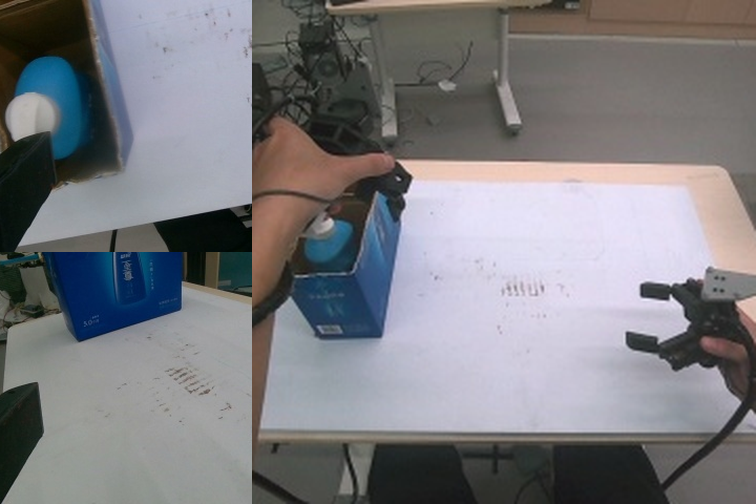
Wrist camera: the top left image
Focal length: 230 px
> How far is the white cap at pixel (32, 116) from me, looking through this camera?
Maybe 14.3 cm.
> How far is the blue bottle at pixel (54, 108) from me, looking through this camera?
Maybe 15.6 cm.
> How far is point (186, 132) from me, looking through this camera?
Maybe 34.3 cm.
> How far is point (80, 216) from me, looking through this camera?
Maybe 37.1 cm.
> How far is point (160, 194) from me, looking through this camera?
Maybe 35.8 cm.
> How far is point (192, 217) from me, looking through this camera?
Maybe 46.6 cm.
